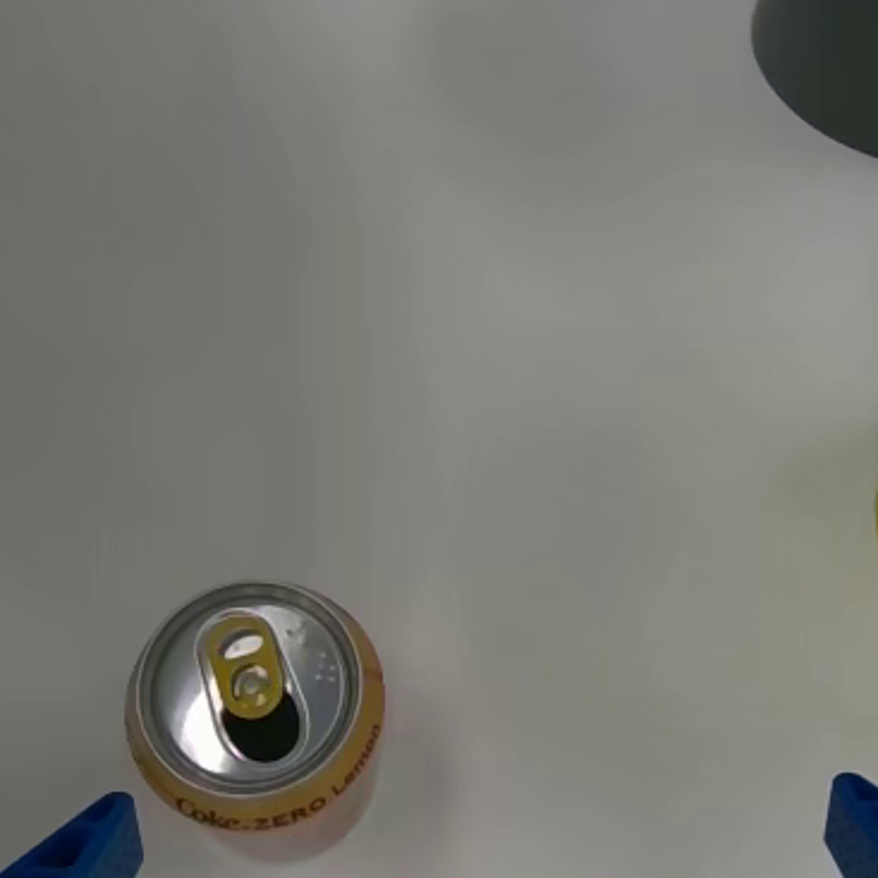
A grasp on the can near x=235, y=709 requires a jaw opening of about 6 centimeters.
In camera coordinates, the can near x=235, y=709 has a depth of 23 centimeters.
